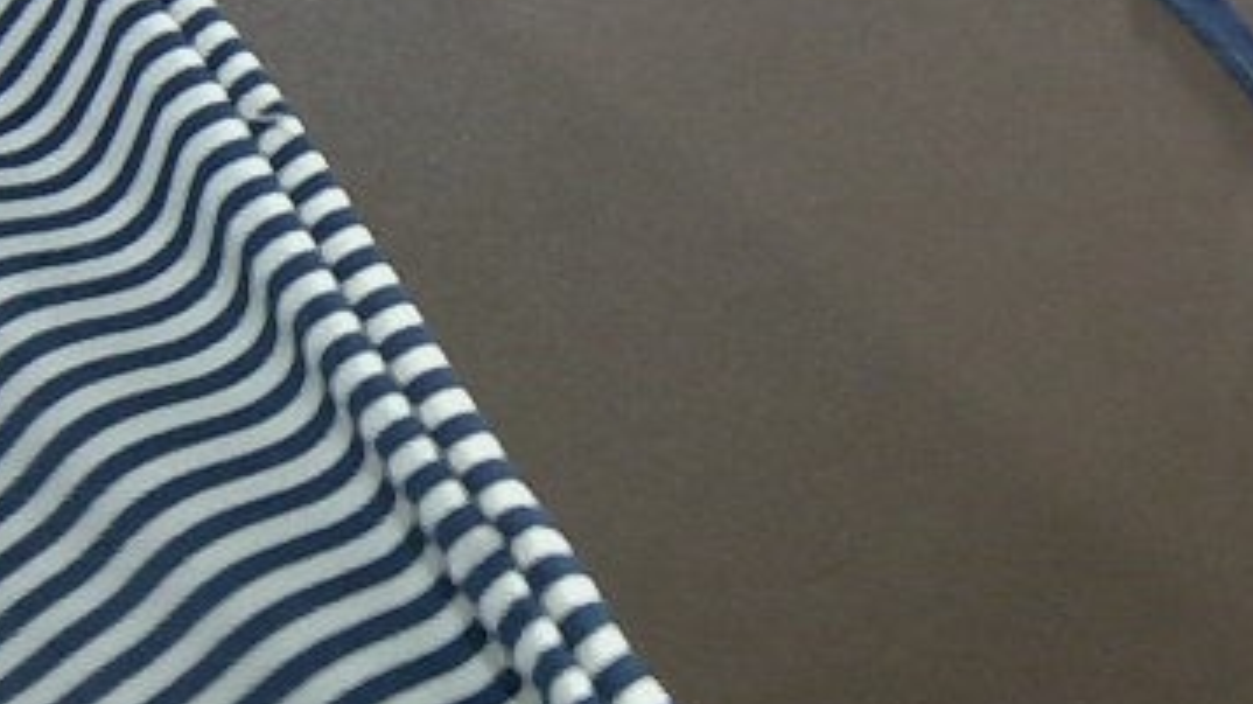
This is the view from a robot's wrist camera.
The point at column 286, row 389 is 1.3 inches above the work surface.
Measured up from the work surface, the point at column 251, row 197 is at 1.2 inches.
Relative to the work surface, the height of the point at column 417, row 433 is 1.5 inches.
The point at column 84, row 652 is 1.2 inches above the work surface.
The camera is 8.9 inches above the work surface.
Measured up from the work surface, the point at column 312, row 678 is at 1.4 inches.
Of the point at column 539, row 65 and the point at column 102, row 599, the point at column 539, row 65 is lower.
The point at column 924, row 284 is 0.0 inches above the work surface.
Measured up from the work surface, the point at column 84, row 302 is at 1.0 inches.
